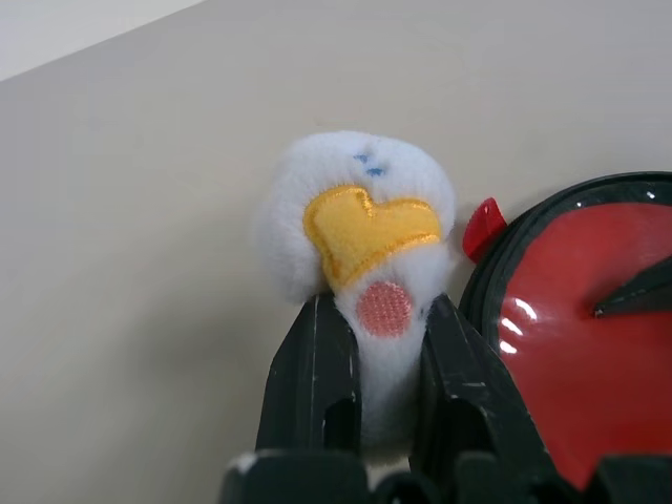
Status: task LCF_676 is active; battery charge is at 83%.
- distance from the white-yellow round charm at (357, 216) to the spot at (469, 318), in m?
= 0.087
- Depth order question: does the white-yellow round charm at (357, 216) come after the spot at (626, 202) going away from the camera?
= No
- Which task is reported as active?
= Task LCF_676
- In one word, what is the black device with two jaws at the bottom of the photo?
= Gripper
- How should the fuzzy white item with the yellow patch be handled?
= It should be held with light pressure so that its soft fabric and stitching are not damaged.
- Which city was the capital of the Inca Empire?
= The capital of the Inca Empire was Cusco.
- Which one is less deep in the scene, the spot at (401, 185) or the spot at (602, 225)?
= spot at (401, 185)
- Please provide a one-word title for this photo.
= Grasped
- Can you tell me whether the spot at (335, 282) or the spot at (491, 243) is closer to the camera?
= spot at (335, 282)
